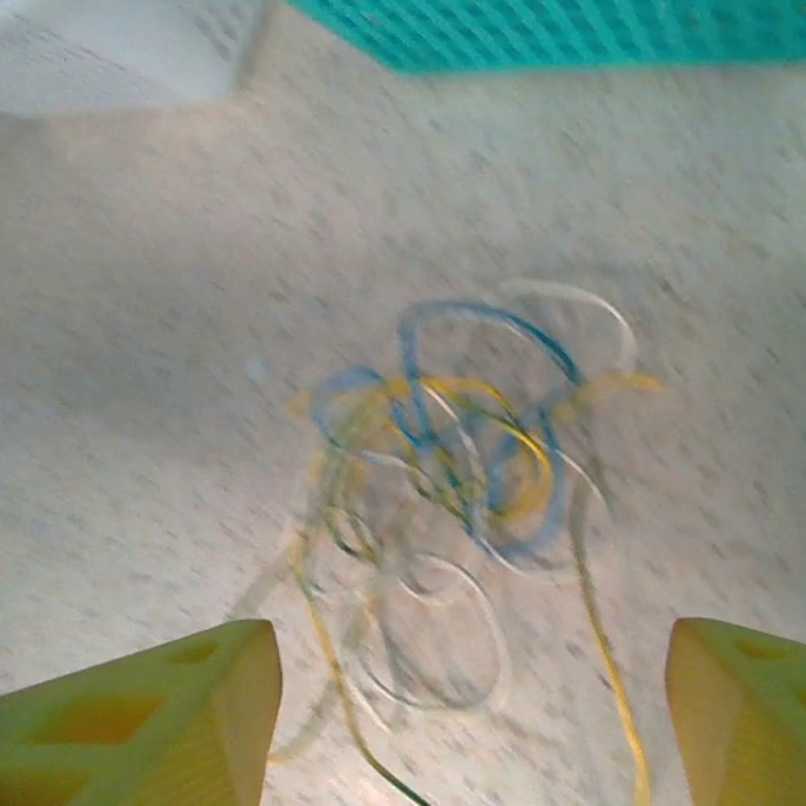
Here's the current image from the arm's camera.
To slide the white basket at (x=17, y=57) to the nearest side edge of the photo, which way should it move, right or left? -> left
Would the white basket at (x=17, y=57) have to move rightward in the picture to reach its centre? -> yes
